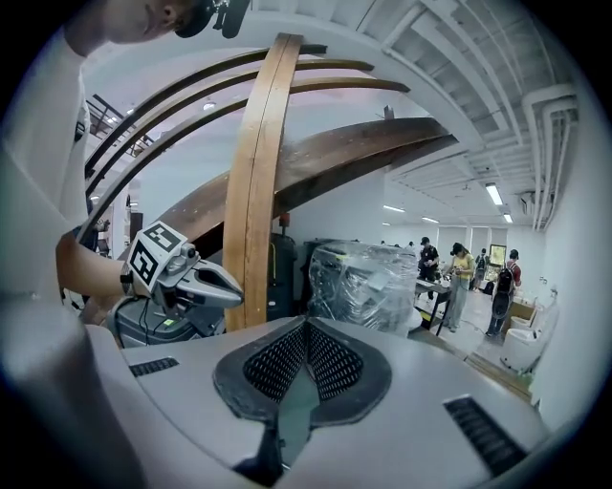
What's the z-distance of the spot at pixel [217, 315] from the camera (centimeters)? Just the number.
67
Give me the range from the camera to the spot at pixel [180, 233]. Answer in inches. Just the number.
20
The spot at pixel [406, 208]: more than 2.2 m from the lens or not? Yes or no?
Yes.
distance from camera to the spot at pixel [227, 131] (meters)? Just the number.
1.61
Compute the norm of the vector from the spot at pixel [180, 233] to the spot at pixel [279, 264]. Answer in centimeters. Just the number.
69
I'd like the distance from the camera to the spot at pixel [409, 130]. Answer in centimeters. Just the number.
75
